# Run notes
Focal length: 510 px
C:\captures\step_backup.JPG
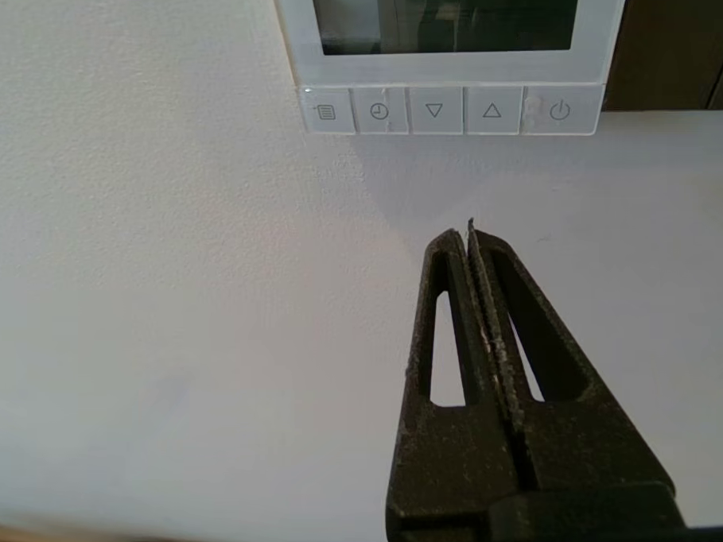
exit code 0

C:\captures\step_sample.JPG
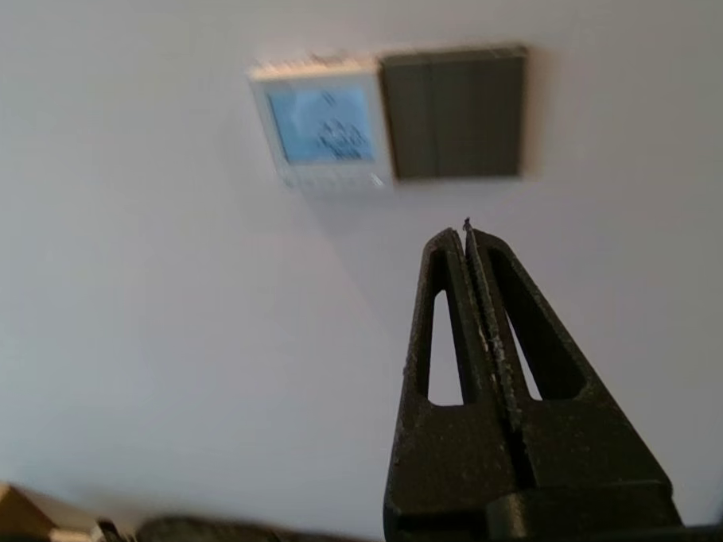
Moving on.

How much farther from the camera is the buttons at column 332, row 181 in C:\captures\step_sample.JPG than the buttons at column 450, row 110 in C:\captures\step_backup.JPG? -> 24.3 centimeters
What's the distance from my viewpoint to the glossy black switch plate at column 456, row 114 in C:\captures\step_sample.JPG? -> approx. 34.3 centimeters
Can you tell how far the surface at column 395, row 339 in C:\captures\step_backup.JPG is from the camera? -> approx. 25.7 centimeters
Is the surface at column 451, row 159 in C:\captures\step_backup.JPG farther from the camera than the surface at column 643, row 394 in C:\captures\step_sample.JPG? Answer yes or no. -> no
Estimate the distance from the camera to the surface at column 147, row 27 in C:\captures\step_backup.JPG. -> approx. 16.2 centimeters
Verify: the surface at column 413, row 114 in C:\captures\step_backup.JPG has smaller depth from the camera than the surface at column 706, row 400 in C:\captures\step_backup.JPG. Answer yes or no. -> yes
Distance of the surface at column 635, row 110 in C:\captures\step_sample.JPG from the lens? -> approx. 32.6 centimeters
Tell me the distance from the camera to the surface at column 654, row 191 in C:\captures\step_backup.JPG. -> approx. 17.1 centimeters
